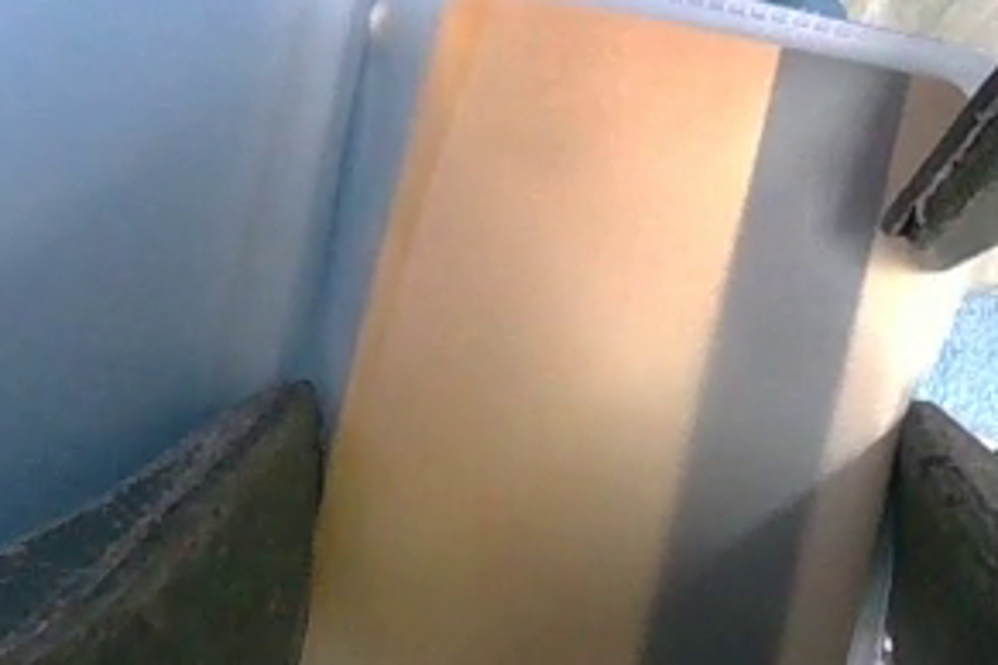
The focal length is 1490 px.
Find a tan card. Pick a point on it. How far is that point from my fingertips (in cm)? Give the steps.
Where the fingertips would meet: pixel (604, 423), depth ≈ 14.9 cm
Tan card: pixel (653, 317), depth ≈ 14.2 cm
Forward = object depth - fingertip depth = 14.2 - 14.9 = -0.7 cm
Right of the fingertips ≈ 0.5 cm
Down from the fingertips ≈ -1.1 cm
Straight-line distance = sqrt(forward^2 + right^2 + down^2) = sqrt((-0.7)^2 + 0.5^2 + (-1.1)^2) = 1.4 cm
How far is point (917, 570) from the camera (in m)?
0.120
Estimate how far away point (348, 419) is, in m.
0.147
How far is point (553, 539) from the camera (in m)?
0.141
